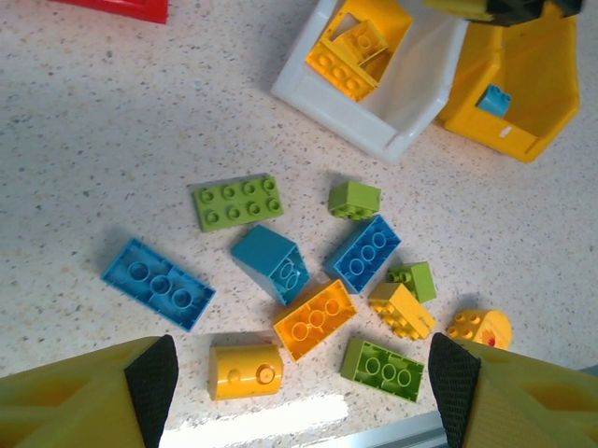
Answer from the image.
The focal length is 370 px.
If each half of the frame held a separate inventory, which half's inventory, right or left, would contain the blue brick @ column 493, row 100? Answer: right
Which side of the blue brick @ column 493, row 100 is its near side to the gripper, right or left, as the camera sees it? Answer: left
